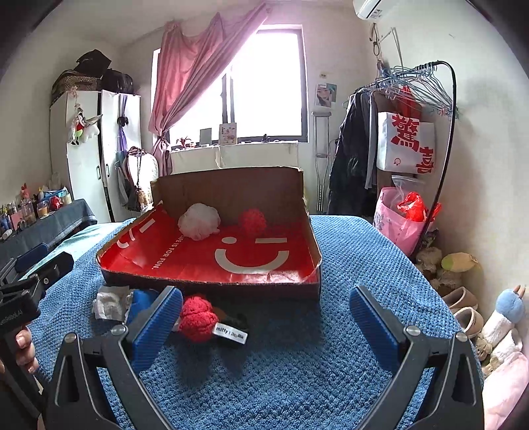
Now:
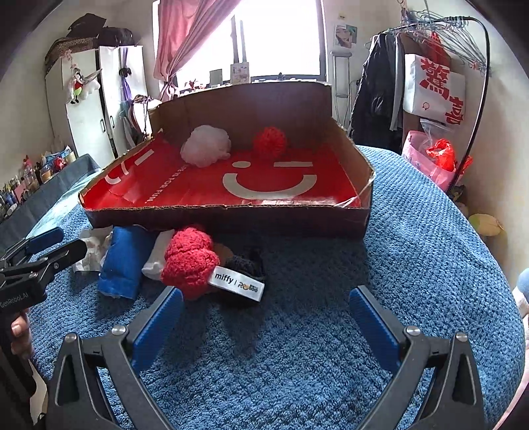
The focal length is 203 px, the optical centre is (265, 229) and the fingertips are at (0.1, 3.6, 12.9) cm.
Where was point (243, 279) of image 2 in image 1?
[234, 330]
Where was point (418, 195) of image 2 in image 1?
[373, 260]
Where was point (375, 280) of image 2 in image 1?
[325, 330]
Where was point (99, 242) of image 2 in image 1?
[118, 298]
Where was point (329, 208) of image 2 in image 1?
[290, 285]
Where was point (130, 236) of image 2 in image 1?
[148, 298]
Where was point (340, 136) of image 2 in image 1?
[306, 220]
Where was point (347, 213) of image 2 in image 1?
[304, 287]
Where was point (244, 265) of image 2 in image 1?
[234, 322]
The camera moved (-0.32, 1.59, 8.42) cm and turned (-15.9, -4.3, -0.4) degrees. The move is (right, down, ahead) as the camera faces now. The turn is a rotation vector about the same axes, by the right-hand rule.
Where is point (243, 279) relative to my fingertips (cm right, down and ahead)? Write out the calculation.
Match in image 1: (234, 330)
Lens distortion: too large to triangulate
Depth by eye ~ 12.6 cm
Right of the camera = (x - centre x) * depth / focal length = (243 - 265) * 12.6 / 203 = -1.4 cm
Down from the camera = (y - centre y) * depth / focal length = (279 - 229) * 12.6 / 203 = 3.1 cm
From the fingertips = (right, down, depth) - fingertips = (-1.4, 3.1, 12.6) - (0.1, 3.6, 12.9) = (-1.5, -0.5, -0.3) cm
Between the fingers? yes
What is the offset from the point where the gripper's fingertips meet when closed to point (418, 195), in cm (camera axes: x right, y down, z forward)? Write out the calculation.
Match in image 1: (373, 260)
Lens distortion: too large to triangulate
Depth by eye ~ 23.7 cm
Right of the camera ~ 22.8 cm
Down from the camera ~ -5.0 cm
From the fingertips = (right, down, depth) - fingertips = (22.8, -5.0, 23.7) - (0.1, 3.6, 12.9) = (22.7, -8.6, 10.8) cm
Between the fingers? no
